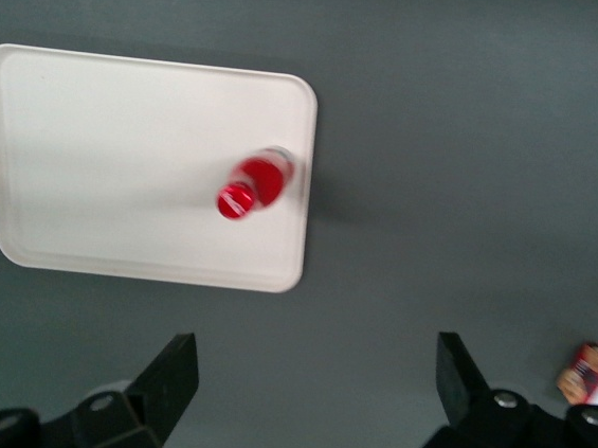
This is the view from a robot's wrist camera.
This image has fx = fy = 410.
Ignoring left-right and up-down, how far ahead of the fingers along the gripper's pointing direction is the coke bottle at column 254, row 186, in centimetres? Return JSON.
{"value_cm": 18.0}

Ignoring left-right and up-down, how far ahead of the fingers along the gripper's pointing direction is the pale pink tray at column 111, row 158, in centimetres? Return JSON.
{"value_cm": 33.5}

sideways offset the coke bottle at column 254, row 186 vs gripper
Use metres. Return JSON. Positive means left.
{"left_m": 0.059}

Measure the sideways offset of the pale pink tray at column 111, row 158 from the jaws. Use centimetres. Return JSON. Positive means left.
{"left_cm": 26.1}

